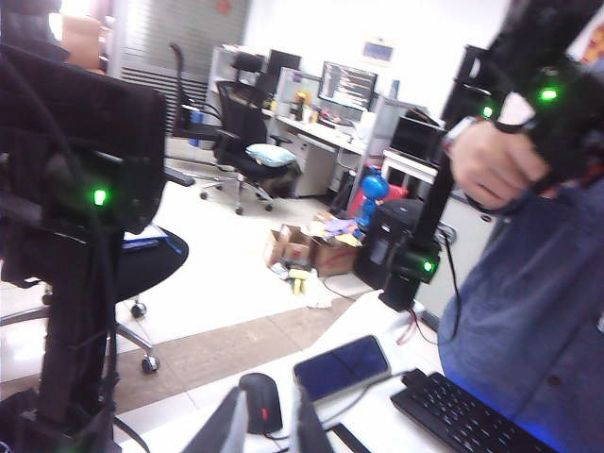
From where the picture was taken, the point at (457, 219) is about 2.34 m away.
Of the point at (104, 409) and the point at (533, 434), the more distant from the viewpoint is the point at (533, 434).
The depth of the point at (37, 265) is 1.36 m.
